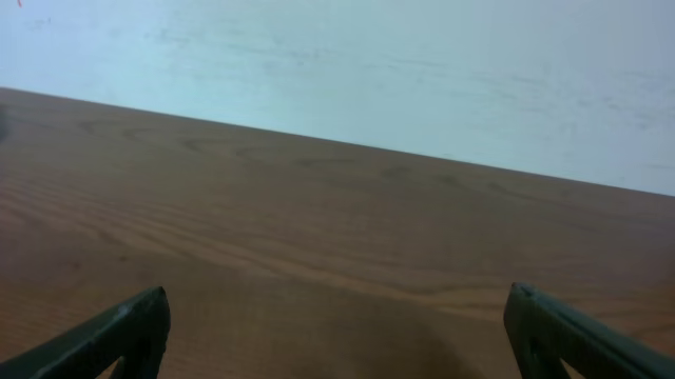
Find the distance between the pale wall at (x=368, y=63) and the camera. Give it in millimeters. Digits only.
535

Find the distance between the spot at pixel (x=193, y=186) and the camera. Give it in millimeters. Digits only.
446

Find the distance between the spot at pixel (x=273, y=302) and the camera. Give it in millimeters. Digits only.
303

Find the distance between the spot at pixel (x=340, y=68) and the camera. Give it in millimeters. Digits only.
547

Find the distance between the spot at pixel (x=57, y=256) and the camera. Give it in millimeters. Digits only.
321

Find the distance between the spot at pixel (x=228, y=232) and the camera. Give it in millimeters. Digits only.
376

